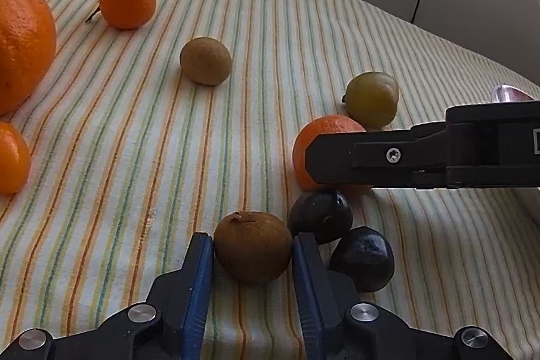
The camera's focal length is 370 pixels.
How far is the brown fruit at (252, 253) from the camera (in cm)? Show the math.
Real size ~ 2.4 cm
Edges: (252, 212), (252, 283)
Apparent size = 283 - 212 = 71 px
Depth = focal length * real size / apparent size = 370 * 2.4 / 71 = 12.5 cm
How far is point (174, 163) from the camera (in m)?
0.149
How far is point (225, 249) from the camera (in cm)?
11.7
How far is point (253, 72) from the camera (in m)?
0.210
